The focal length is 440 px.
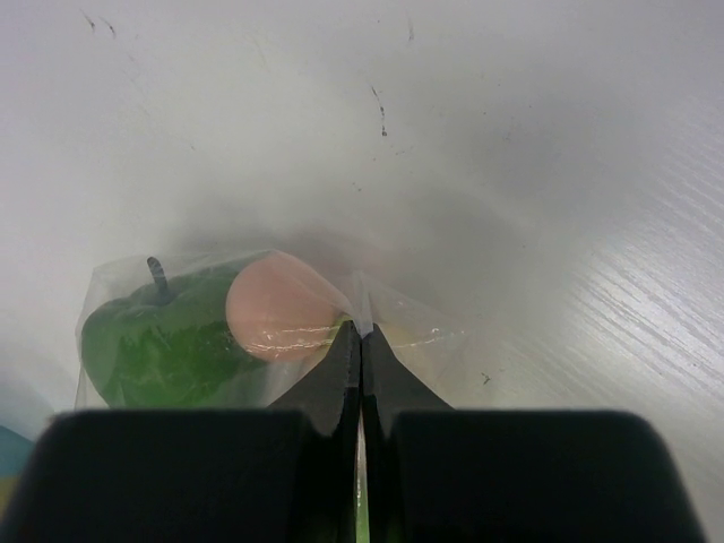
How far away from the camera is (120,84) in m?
0.266

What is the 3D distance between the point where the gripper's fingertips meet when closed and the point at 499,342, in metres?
0.074

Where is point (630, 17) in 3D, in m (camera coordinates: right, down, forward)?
(0.098, -0.096, 0.162)

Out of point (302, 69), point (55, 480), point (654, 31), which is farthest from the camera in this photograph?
point (302, 69)

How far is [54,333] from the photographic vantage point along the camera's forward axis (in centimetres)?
31.6

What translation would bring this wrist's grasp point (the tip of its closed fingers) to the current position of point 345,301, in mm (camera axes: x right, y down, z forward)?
(-8, -8, 54)

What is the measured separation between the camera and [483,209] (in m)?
0.190

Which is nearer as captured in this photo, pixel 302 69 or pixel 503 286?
pixel 503 286

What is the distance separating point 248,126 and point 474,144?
0.119 m

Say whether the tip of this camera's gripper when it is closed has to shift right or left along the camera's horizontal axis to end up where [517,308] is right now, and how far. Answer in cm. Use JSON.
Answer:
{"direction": "right", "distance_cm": 6.6}

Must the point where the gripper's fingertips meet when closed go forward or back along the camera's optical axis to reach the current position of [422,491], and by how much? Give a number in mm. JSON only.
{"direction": "back", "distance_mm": 118}

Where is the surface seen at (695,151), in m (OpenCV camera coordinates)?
(0.119, -0.045, 0.158)

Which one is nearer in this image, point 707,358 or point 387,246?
point 707,358

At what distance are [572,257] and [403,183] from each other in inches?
3.11

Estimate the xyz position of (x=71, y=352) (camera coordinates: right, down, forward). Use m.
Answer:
(-0.209, 0.054, 0.311)

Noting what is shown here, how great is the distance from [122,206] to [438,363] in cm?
21.6

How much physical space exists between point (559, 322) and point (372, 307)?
0.084 meters

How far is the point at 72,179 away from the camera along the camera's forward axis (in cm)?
29.1

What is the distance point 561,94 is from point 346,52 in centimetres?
9.9

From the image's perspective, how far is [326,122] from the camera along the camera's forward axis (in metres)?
0.215

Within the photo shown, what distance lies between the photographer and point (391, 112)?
0.660ft

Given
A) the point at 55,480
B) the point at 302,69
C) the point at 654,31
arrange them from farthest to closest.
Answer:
the point at 302,69 > the point at 654,31 > the point at 55,480

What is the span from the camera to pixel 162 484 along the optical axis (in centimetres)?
3.1

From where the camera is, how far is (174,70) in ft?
0.816

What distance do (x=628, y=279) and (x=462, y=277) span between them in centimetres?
6.5

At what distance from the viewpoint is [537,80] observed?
0.176 meters

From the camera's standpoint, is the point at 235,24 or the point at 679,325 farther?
the point at 235,24
